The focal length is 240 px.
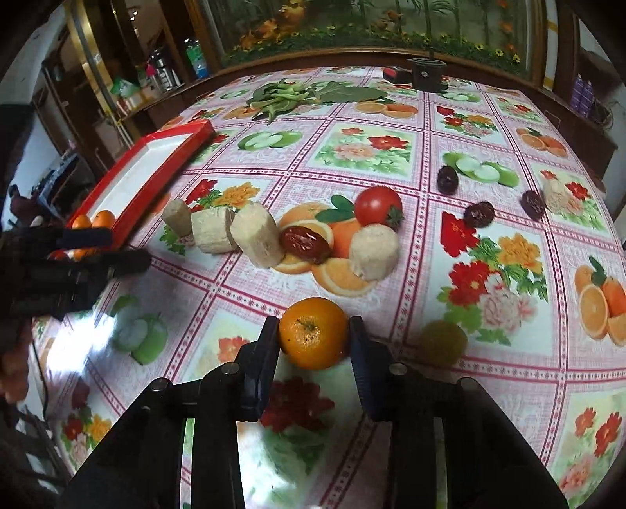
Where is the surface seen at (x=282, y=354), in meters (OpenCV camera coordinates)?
(-0.016, 0.051, 0.125)

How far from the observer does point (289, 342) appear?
103mm

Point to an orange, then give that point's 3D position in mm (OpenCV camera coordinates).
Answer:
[313,333], at (1, 31, 100)

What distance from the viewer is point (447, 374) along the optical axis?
101mm

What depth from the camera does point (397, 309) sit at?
5.04 inches

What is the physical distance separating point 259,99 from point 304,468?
1.559ft

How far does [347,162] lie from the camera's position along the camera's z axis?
208mm

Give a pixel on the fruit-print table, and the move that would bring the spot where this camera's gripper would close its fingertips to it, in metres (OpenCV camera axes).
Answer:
[489, 149], offset (0.202, -0.163, 0.066)

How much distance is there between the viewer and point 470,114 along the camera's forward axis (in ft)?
0.81

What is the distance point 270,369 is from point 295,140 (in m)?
0.24

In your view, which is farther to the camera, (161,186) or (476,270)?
(161,186)

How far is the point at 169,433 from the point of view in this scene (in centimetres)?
4.9

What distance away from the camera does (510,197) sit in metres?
0.15

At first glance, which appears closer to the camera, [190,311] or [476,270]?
[476,270]

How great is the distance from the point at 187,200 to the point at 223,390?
8.48 inches

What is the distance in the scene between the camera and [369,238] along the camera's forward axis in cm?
13.1

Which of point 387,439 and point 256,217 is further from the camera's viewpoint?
point 256,217

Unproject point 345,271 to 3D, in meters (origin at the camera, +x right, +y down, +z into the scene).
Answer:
(0.021, 0.007, 0.147)

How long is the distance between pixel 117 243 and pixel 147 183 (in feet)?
0.25
